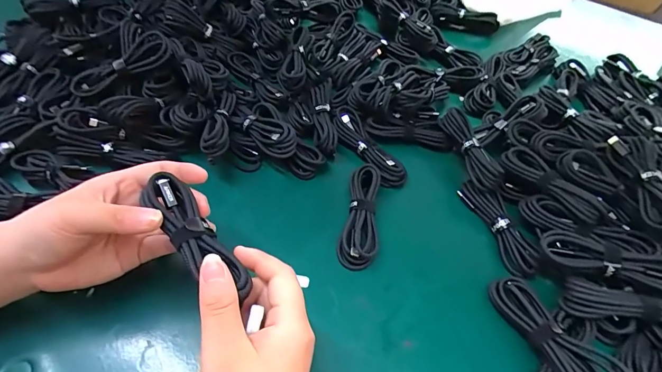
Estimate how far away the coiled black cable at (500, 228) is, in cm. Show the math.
Opposite edges: (468, 180), (533, 275)
Physical size ≈ 11.6 cm
Size in the image = sqrt((533 - 468)^2 + (275 - 180)^2) = 115 px
Focal length ≈ 370 px
Depth = focal length * physical size / size in the image = 370 * 11.6 / 115 = 37.3 cm
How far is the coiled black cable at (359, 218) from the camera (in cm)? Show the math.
Opposite edges: (372, 165), (352, 270)
Physical size ≈ 10.5 cm
Size in the image = sqrt((372 - 352)^2 + (270 - 165)^2) = 107 px
Depth = focal length * physical size / size in the image = 370 * 10.5 / 107 = 36.3 cm
